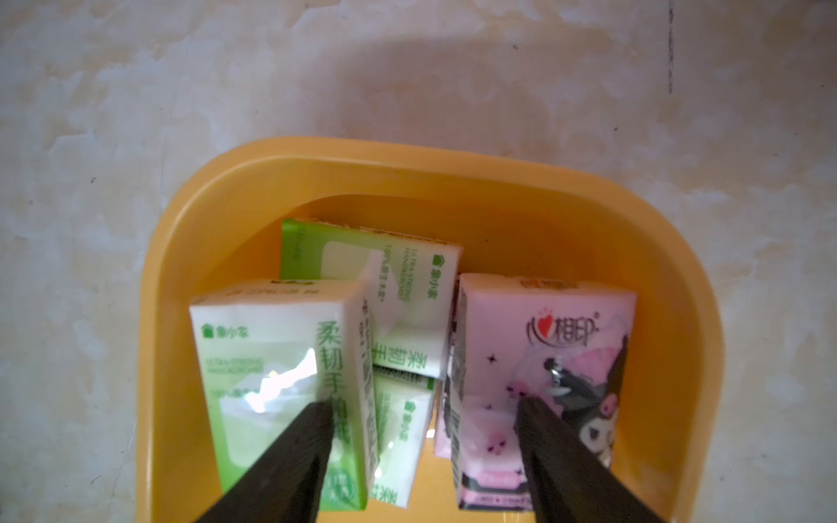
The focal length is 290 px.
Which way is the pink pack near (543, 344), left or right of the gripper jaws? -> Right.
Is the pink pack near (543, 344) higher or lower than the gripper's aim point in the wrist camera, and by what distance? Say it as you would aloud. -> Up three centimetres.
